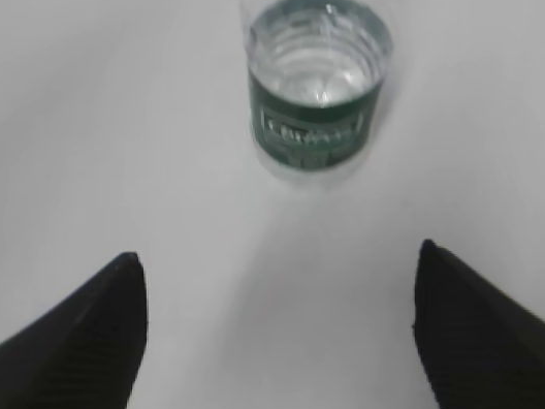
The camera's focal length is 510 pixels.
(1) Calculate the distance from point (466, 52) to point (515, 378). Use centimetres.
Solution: 28.2
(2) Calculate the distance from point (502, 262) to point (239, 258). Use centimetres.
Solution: 13.0
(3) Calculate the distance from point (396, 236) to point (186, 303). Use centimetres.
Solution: 11.0
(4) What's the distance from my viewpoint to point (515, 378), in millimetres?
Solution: 75
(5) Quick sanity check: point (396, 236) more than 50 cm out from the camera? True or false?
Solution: false
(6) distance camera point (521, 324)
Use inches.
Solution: 3.3
